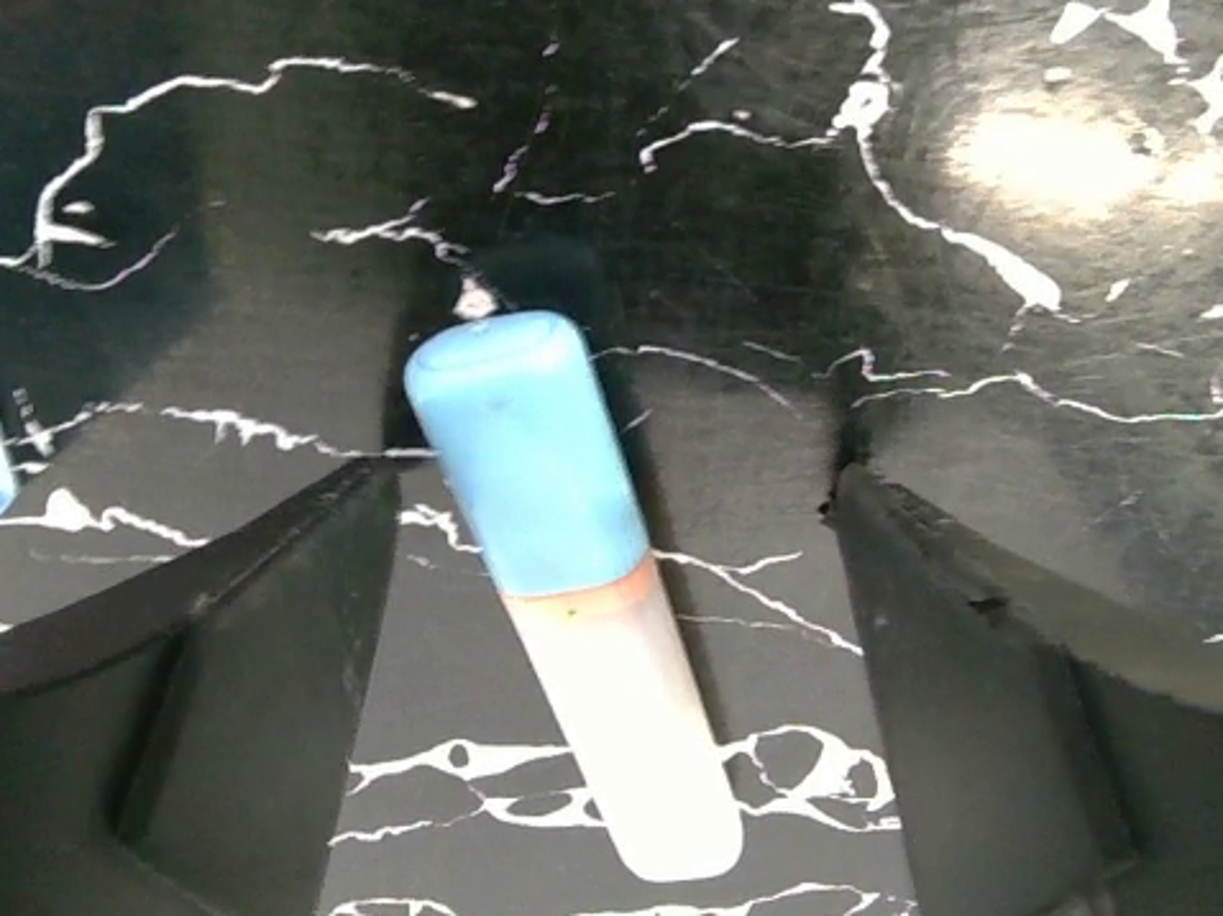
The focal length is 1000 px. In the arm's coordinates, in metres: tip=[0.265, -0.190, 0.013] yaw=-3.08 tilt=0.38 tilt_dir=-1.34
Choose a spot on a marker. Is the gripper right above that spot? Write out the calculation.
Marker: at (505, 390)
Where the gripper would land: (617, 489)
Offset right in the picture ≈ -0.014 m
Offset up in the picture ≈ 0.024 m
Picture right, in the arm's axes = (cos(yaw), sin(yaw)) = (cos(-3.08), sin(-3.08)) = (-0.998, -0.062)
Picture up, in the arm's axes = (-sin(yaw), cos(yaw)) = (0.062, -0.998)
Move = offset right × picture right + offset up × picture up = -0.014 × (-0.998, -0.062) + 0.024 × (0.062, -0.998) = (0.015, -0.023) m
Target = tip + move = (0.265, -0.190) + (0.015, -0.023) = (0.280, -0.213) m
Distance to move = √(0.015² + (-0.023)²) = 0.027 m
Lined up (within 0.02 m)? 0.027 ≥ 0.02, so no
